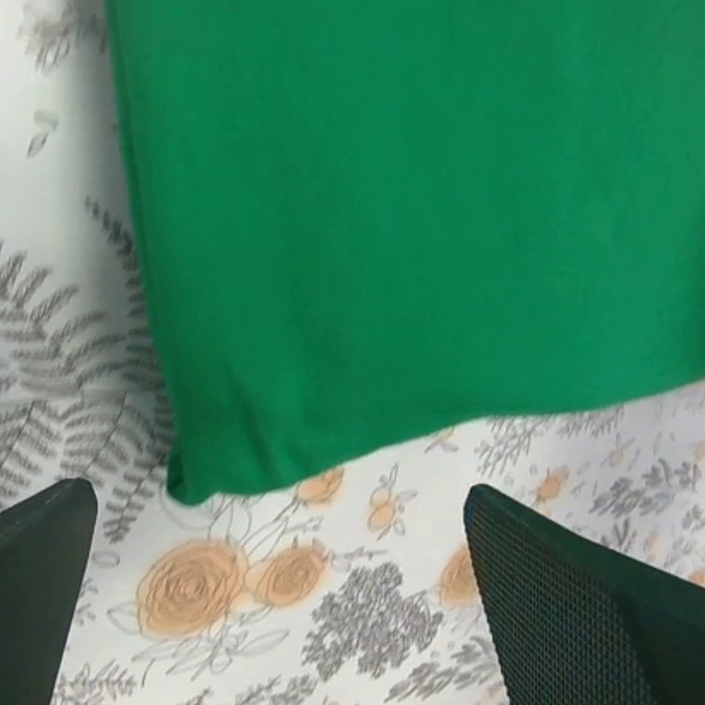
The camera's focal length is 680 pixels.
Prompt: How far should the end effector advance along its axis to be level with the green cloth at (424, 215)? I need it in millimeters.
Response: 77mm along the approach axis.

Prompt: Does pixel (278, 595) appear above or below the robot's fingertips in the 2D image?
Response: Pixel (278, 595) appears below the robot's fingertips in the 2D image.

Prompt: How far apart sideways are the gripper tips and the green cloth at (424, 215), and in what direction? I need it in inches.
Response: Just about 1.6in right.

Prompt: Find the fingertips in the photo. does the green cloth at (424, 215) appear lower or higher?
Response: The green cloth at (424, 215) is higher in the photo.

